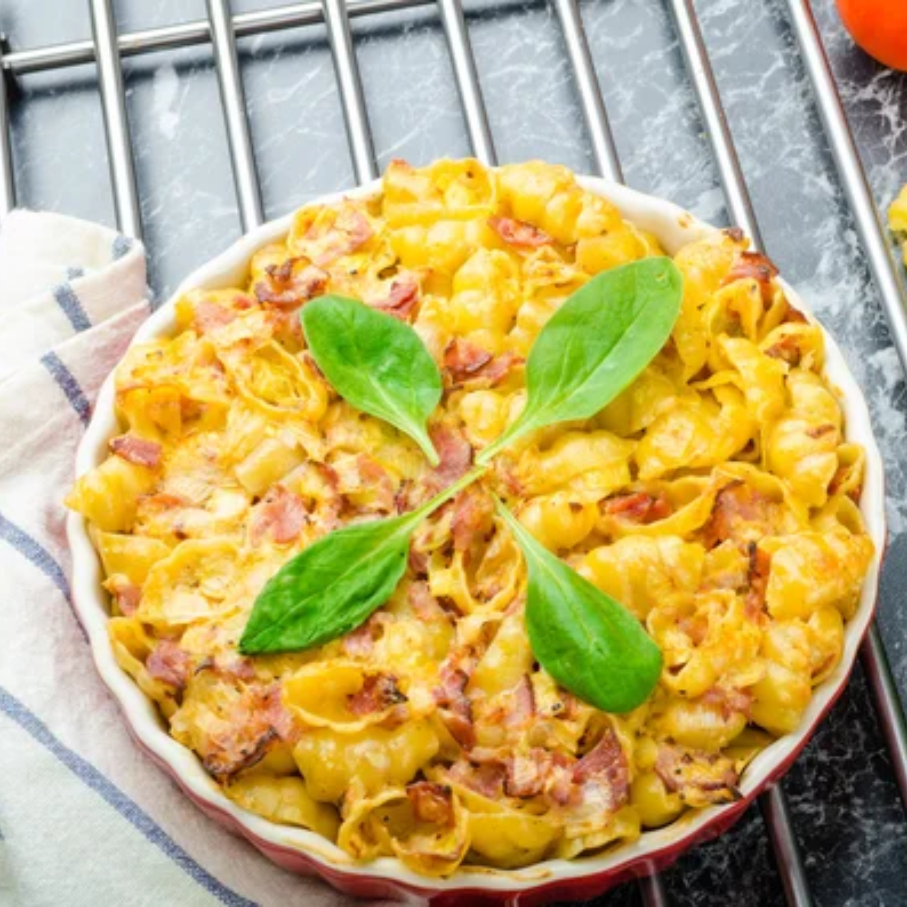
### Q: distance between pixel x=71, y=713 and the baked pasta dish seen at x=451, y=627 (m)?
0.12 m.

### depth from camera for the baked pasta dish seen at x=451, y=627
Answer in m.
0.78 m.

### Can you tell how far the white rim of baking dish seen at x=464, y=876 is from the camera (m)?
0.76 m.

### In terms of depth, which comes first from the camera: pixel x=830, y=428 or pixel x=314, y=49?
Pixel x=830, y=428.

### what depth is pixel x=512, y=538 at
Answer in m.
0.78 m.

